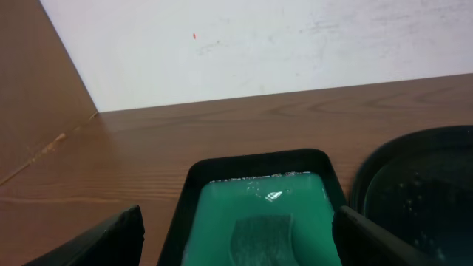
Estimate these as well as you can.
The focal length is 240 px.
Input: teleop check: sideways distance from claw to the black tray at x=307, y=159?
Output: 9.6 centimetres right.
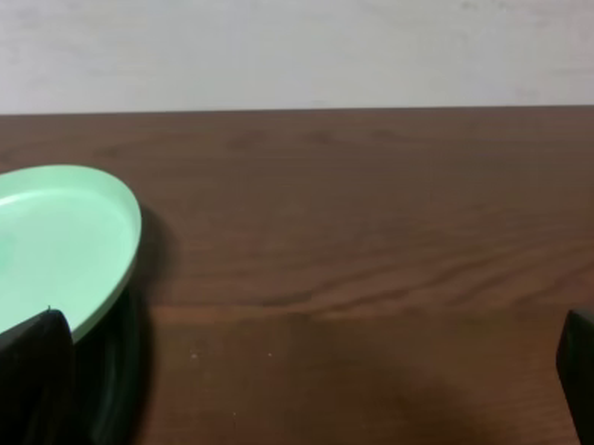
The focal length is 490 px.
Input: teleop check: sideways distance from claw to the black tray at x=114, y=348?
Output: 11.0 centimetres left.
